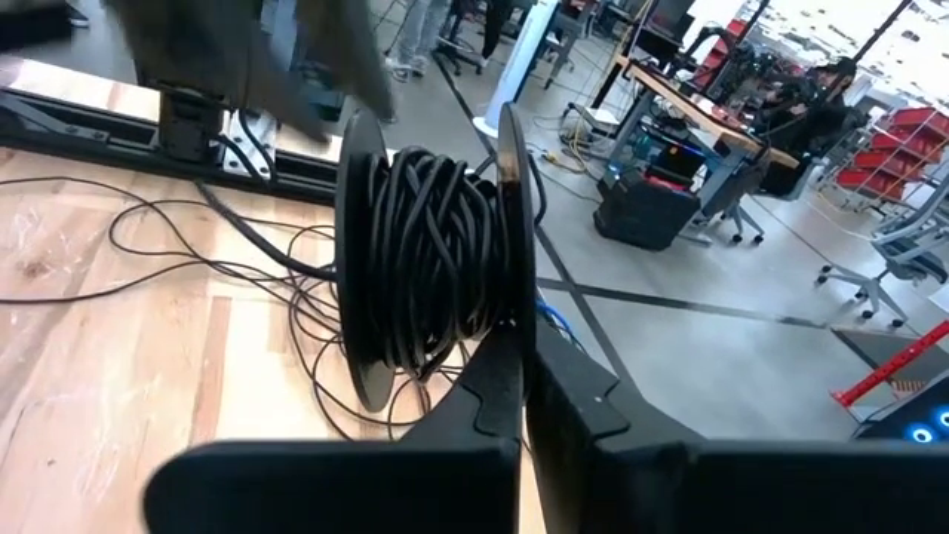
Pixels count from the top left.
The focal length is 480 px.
To center the black flanged spool at (430, 267) on the gripper's axis, what sideways and vertical motion is required? In cm, please.
=> left 2.1 cm, up 1.4 cm
how far forward along the approach axis is the black flanged spool at (430, 267) relative to the finger tips
In cm, please.
=> 1.2 cm
